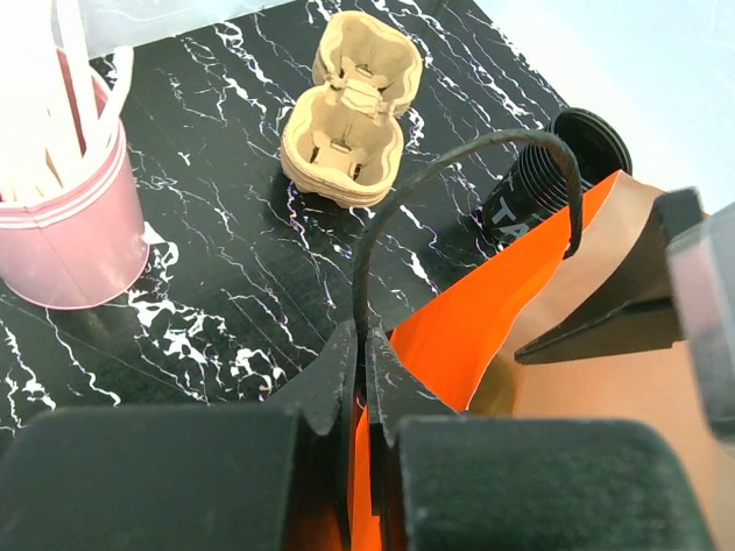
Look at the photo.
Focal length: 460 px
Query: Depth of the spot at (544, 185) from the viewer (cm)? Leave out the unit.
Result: 41
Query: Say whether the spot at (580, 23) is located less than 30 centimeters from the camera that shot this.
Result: no
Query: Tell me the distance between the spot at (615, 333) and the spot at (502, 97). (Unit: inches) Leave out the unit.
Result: 20
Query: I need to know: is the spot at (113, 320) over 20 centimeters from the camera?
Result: yes
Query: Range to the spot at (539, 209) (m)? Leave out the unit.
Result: 0.43
